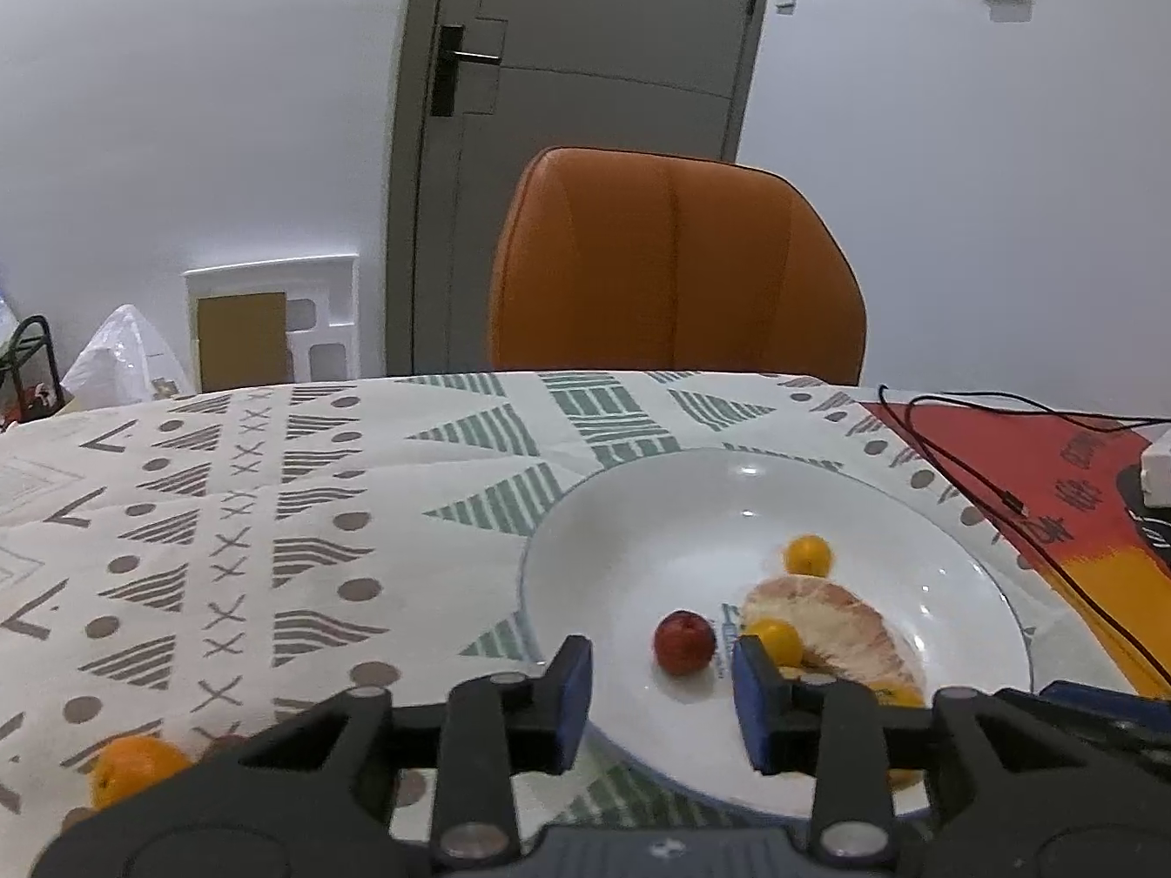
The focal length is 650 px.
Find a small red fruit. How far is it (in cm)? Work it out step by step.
Position in the image: (683, 640)
Opposite edges: (684, 610), (684, 674)
Size in pixels = 674 - 610 = 64 px
Physical size ≈ 2.4 cm
Distance from the camera = focal length × physical size / size in pixels = 650 × 2.4 / 64 = 24.4 cm
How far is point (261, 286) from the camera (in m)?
1.290
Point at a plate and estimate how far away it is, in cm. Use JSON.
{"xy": [655, 534], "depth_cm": 29.4}
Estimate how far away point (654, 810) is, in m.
0.192
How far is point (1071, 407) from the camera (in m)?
0.815
